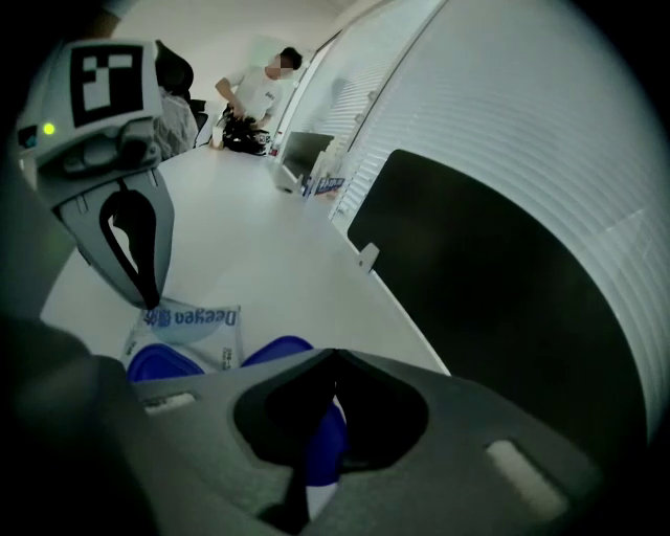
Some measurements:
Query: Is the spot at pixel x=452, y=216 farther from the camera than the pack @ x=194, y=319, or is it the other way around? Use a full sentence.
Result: Checking the spot at pixel x=452, y=216 against the pack @ x=194, y=319, the farther from the camera turns out to be the spot at pixel x=452, y=216.
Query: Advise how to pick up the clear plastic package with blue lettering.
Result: Pinch an edge gently and lift slowly.
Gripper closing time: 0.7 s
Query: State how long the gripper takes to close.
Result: The gripper takes 0.7 s to close.
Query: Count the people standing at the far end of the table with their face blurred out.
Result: Just one.
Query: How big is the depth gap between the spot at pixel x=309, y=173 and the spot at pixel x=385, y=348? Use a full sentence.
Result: The distance from the camera to the spot at pixel x=309, y=173 minus the distance to the spot at pixel x=385, y=348 comes out to 0.39 metres.
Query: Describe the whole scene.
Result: A fisheye view looks along a long white table in a bright room, with dark panels and slatted blinds on the right. A gripper with a black and white square marker hangs over a clear plastic package and some blue items, while another gripper's dark jaws fill the bottom of the view. At the far end, a person in a white top stands near the table.
